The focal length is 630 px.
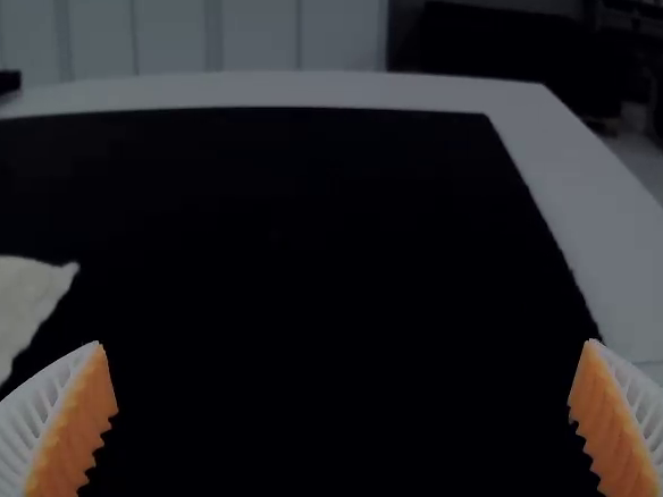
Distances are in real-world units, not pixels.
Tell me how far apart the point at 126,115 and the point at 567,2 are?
3627 millimetres

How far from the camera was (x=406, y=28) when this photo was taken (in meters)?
3.79

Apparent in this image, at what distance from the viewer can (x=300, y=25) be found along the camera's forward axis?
3320mm

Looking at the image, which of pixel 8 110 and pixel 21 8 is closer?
pixel 8 110

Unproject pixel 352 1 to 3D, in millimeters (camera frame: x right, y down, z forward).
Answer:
(115, -1366, 3226)

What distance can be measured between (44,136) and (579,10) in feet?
12.46

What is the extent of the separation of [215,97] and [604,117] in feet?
8.93

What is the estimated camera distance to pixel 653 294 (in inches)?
19.62

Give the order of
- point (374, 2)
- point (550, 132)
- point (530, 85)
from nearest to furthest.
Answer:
point (550, 132) < point (530, 85) < point (374, 2)

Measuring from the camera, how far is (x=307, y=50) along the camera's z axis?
3395 millimetres

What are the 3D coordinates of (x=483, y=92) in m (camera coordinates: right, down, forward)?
(0.258, -0.267, 1.017)

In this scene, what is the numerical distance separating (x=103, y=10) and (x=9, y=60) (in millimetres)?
795

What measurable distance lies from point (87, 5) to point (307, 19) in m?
1.35

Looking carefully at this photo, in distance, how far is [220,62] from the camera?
3.45 metres

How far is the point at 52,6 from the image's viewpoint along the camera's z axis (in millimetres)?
3237

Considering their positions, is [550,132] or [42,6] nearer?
[550,132]

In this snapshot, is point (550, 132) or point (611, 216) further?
point (550, 132)

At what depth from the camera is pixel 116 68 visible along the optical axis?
11.403 ft

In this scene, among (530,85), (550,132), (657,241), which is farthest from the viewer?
(530,85)

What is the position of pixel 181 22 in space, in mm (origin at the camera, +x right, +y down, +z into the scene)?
(-869, -1313, 3318)

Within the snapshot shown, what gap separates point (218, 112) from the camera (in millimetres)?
835

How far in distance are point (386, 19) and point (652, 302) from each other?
309.2 centimetres

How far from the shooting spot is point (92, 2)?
3237 millimetres
